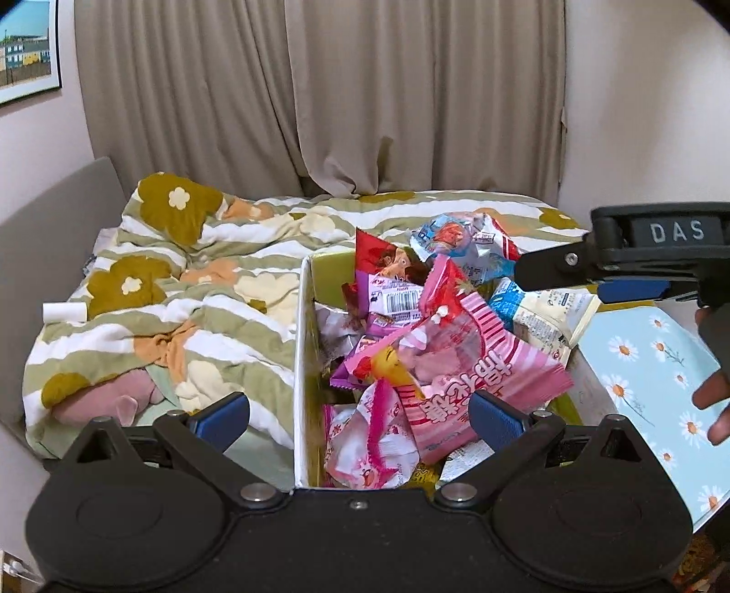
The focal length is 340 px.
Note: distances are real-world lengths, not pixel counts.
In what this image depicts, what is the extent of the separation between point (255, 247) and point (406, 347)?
91.3cm

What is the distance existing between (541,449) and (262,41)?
4.646 ft

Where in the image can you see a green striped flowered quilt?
(196, 292)

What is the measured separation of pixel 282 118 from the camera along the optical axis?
113.7 centimetres

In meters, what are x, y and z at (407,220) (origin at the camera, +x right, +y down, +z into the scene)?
(0.161, -0.327, 1.115)

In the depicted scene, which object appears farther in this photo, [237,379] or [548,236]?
[548,236]

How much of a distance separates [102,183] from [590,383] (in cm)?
159.5

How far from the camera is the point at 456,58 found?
1.067 metres

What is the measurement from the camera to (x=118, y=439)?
2.78 inches

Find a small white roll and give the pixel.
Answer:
[64,311]

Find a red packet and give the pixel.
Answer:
(388, 262)

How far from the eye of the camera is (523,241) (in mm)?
1005

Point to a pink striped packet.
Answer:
(461, 365)

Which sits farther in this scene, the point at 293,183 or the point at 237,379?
the point at 293,183

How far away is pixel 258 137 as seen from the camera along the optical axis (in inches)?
47.52

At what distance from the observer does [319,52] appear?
3.196ft

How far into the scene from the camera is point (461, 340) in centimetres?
19.6

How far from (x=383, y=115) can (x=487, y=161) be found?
528 mm

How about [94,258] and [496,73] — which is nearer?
[94,258]

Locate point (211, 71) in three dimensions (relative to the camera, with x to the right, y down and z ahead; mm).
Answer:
(-582, -964, 987)

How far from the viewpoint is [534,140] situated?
1.292 metres
